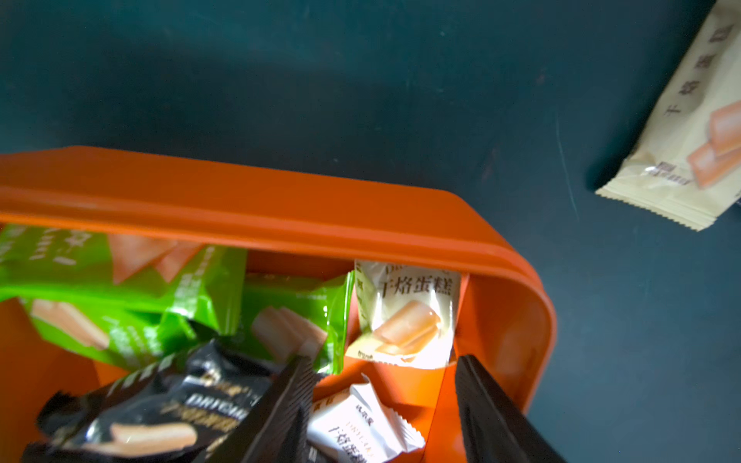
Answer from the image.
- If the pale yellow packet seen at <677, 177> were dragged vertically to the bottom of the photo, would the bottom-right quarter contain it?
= yes
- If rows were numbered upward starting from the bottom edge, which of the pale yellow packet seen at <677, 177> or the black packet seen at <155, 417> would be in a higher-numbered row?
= the pale yellow packet
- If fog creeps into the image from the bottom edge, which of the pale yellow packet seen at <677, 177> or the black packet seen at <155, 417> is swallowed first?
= the black packet
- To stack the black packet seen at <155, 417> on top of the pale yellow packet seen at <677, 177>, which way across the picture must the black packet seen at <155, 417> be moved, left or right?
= right
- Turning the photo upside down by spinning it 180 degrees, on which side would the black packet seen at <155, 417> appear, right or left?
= right
